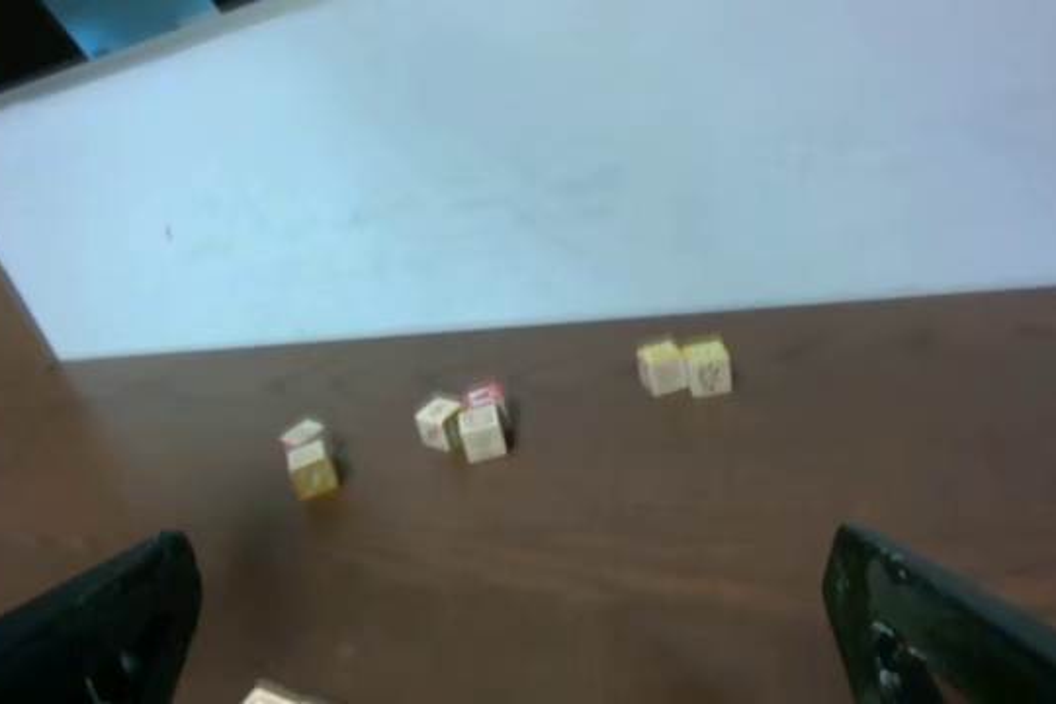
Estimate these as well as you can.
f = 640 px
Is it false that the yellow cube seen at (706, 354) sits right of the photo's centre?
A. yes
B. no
B
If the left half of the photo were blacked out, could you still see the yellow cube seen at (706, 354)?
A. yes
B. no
A
